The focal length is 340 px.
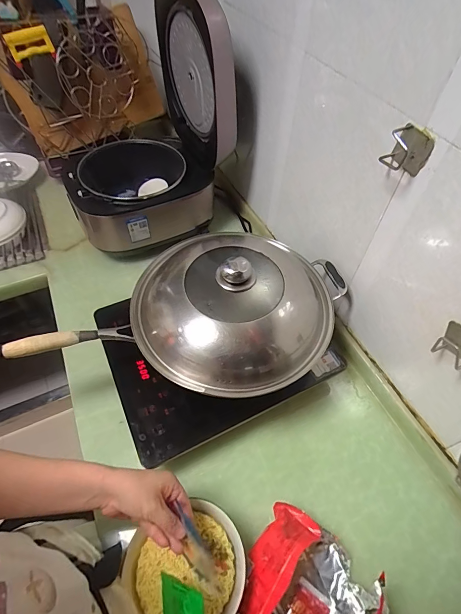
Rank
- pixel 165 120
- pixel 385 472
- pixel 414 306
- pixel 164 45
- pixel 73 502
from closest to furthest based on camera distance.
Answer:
1. pixel 73 502
2. pixel 414 306
3. pixel 385 472
4. pixel 164 45
5. pixel 165 120

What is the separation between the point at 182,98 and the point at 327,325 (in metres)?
0.649

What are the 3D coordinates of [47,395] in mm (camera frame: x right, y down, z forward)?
(-728, 352, 1395)

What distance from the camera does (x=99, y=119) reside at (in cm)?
95.1

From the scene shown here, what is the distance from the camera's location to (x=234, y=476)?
1.886 ft

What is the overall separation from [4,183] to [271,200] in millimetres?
790

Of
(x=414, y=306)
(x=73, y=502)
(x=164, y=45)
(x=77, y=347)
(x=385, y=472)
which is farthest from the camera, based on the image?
(x=164, y=45)

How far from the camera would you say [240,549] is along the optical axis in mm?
466

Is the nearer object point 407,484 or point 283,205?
point 407,484

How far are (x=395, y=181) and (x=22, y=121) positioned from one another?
1101 mm

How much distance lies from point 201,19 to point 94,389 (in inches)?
27.92

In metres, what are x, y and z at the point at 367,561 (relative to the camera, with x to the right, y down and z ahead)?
(0.202, 0.373, 0.505)

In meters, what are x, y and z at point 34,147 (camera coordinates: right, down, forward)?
(-0.607, -0.498, 1.064)

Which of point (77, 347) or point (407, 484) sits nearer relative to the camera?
point (407, 484)

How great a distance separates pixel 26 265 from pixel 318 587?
868 mm

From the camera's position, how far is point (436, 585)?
48.7 centimetres

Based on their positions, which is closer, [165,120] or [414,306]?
[414,306]

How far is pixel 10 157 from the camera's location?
106.8cm

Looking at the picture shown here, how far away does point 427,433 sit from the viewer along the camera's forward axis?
581 mm

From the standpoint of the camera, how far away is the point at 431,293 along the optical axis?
47.8 centimetres

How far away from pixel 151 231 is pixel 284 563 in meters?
0.654

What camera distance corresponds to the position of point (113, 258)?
84.6cm

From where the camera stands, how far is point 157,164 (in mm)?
890
